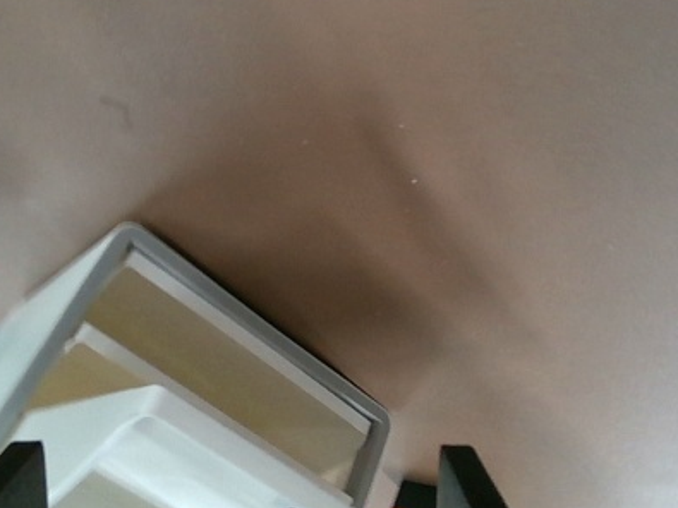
the spot at (103, 338)–the drawer located at (244, 359) distance (cm):
13
farther of the spot at (333, 272) and the drawer located at (244, 359):
drawer located at (244, 359)
distance to the spot at (241, 284) minus distance to the spot at (544, 136) (cm):
21
distance the spot at (510, 373) to the spot at (333, 272) (cm):
13
